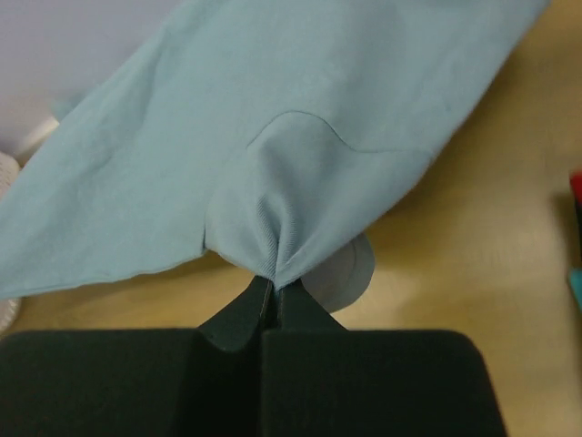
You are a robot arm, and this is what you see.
Q1. Point (x=524, y=224) or point (x=101, y=362): which one is farther away from the camera? Format: JSON
A1. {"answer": "point (x=524, y=224)"}

Q2. How far back from the lens is point (x=430, y=199) (inches)? Format: JSON
A2. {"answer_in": 12}

Q3. what is distance of point (x=549, y=349) to the camera
Report lengths in inches. Format: JSON
A3. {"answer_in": 10}

Q4. How far away from the viewer does point (x=75, y=83) sit (inches)? Format: JSON
A4. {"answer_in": 21}

